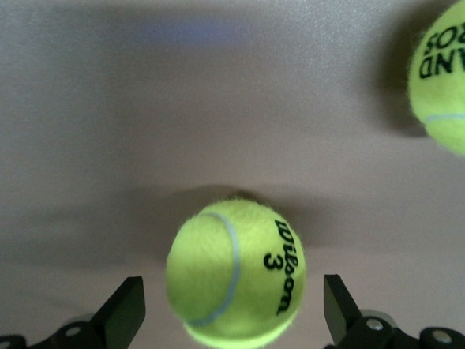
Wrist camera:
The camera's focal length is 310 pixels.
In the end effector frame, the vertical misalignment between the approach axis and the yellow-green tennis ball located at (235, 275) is 0.024 metres up.
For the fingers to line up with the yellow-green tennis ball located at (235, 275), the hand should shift 0.003 metres to the right.
